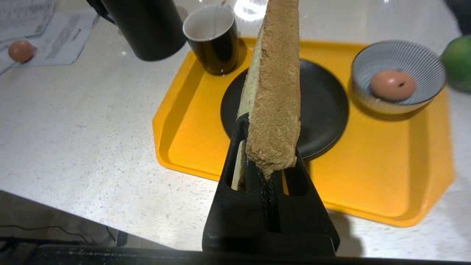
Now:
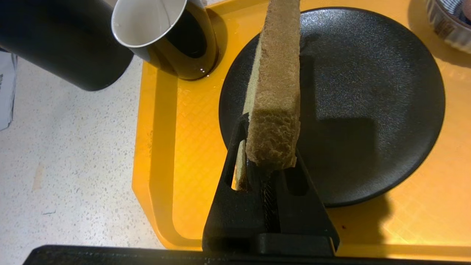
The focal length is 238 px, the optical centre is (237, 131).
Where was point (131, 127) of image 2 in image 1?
[162, 90]
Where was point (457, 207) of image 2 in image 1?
[333, 183]
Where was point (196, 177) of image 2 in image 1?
[193, 130]
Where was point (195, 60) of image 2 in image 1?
[221, 62]
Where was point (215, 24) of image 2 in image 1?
[240, 48]
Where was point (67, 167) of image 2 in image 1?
[106, 101]
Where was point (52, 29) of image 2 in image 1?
[144, 14]
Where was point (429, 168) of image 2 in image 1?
[328, 160]
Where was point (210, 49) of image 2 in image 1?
[232, 60]
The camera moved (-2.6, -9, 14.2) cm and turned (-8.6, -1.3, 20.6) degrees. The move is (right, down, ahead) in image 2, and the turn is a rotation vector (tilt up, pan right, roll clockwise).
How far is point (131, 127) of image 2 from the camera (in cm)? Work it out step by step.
In image 1: (162, 90)
Lens distortion: small
Without the rotation = (162, 90) rotated by (8.6, 1.3, -20.6) degrees = (149, 82)
Disparity in y = 82 - 127 = -45 px
Pixels from centre = 82 - 131 = -49 px
Depth = (focal length · move down - pixels from centre · move ahead) / disparity = (238 · (-9) - (-49) · 14.2) / (-45) = (-2142 - (-695.8)) / (-45) = -1446.2 / (-45) = 32.1 cm
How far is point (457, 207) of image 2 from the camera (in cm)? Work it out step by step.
In image 1: (333, 183)
Lens distortion: small
Without the rotation = (333, 183) rotated by (8.6, 1.3, -20.6) degrees = (344, 110)
Disparity in x = 344 - 457 = -113 px
Pixels from centre = 344 - 237 = 107 px
Depth = (focal length · move right - pixels from centre · move ahead) / disparity = (238 · (-2.6) - 107 · 14.2) / (-113) = (-618.8 - 1519.4) / (-113) = -2138.2 / (-113) = 18.9 cm
